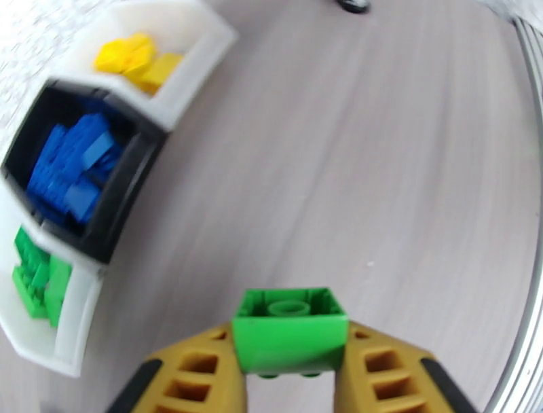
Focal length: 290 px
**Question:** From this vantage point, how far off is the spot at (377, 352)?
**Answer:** 6.7 centimetres from the camera.

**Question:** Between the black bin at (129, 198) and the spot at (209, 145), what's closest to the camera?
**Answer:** the black bin at (129, 198)

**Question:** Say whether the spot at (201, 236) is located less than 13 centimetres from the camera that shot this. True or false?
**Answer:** false

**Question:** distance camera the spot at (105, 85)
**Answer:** It's 17.6 centimetres away.

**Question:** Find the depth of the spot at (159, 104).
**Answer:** It's about 20.4 centimetres away.

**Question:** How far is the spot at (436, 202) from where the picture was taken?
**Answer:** I'd estimate 20.7 centimetres.

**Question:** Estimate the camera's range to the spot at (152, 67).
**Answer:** I'd say 23.4 centimetres.

